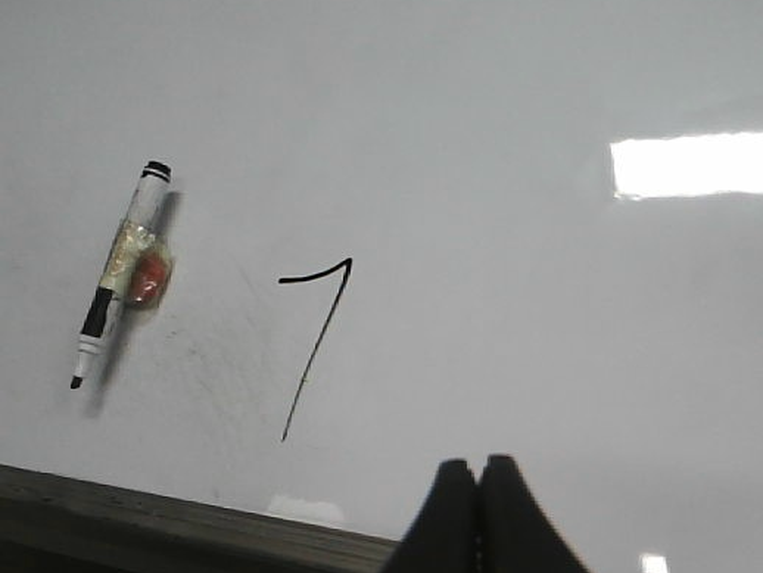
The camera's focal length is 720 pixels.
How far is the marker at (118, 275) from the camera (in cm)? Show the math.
Real size ≈ 13.6 cm
Edge pixels: (72, 387), (165, 164)
Size in pixels = √((165 − 72)² + (387 − 164)²) = 242 px
Depth = focal length × real size / size in pixels = 720 × 13.6 / 242 = 40.5 cm
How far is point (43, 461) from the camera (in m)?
0.419
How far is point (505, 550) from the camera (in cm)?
8.4
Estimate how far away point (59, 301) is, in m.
0.449
